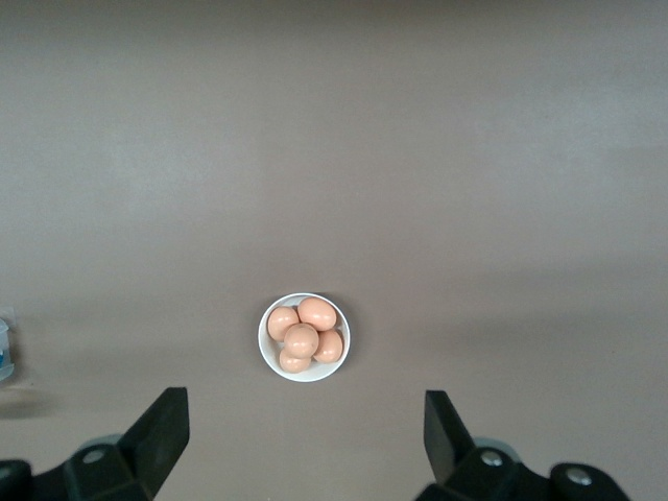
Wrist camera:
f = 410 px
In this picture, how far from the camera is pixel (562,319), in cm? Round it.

55 cm

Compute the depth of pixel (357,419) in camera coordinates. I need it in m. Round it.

0.58 m

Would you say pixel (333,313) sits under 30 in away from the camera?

yep

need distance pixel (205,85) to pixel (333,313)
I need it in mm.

343 mm

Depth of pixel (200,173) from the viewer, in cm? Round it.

54 cm

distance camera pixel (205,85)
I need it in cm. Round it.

53 cm

